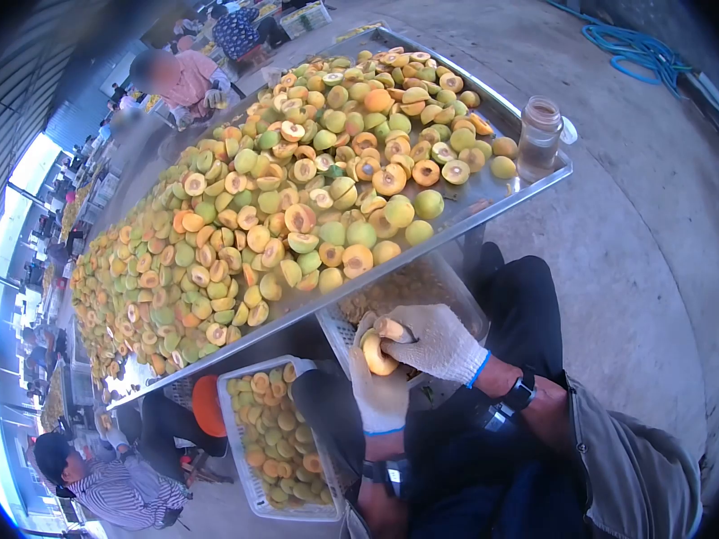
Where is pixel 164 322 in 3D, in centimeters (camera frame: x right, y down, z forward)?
(-57.5, 15.3, 65.6)

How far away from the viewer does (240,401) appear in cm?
80.6

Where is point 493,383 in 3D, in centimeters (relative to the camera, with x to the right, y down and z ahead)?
(16.9, 14.1, 29.7)

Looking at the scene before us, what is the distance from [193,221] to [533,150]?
0.821 m

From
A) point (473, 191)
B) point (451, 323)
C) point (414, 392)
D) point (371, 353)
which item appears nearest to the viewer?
point (451, 323)

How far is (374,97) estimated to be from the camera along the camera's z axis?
25.99 inches

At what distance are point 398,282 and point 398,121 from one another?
1.683 feet

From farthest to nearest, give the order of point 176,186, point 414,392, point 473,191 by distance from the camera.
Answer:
point 414,392, point 176,186, point 473,191

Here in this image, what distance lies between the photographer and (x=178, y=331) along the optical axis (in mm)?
694

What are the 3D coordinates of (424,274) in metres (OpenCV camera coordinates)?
(0.217, 0.017, 0.912)

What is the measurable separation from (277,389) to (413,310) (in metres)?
0.607

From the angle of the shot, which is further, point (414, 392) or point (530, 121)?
point (414, 392)

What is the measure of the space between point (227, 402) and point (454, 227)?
0.876m

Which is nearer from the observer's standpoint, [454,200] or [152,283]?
[454,200]

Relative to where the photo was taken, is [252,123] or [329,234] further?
[252,123]

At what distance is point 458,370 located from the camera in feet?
1.016

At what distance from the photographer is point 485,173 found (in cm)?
58.1

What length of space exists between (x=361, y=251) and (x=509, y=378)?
37.8 centimetres

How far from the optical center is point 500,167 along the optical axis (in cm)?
54.7

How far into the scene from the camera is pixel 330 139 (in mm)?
684

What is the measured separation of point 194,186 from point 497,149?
0.786m

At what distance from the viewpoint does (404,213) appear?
1.767 ft

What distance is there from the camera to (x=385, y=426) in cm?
35.7
